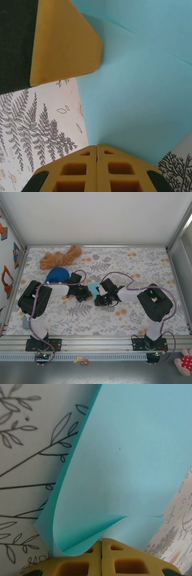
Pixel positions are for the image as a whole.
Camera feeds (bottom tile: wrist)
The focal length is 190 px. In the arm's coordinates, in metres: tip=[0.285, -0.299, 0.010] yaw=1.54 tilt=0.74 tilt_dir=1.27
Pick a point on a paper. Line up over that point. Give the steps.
Paper: at (153, 444)
Where the gripper would land: (98, 545)
Offset right in the image ≈ 0.033 m
Offset up in the image ≈ 0.045 m
Image right, in the arm's axes = (cos(yaw), sin(yaw)) = (cos(1.54), sin(1.54)) = (0.031, 1.000)
Image up, in the arm's axes = (-sin(yaw), cos(yaw)) = (-1.000, 0.031)
Move = offset right · image right + offset up · image up = 0.033 · (0.031, 1.000) + 0.045 · (-1.000, 0.031) = (-0.044, 0.034) m
Target = tip + move = (0.285, -0.299) + (-0.044, 0.034) = (0.241, -0.265) m
Length of the move = √((-0.044)² + 0.034²) = 0.056 m
Lined up before the move (within 0.02 m)? 0.056 ≥ 0.02, so no
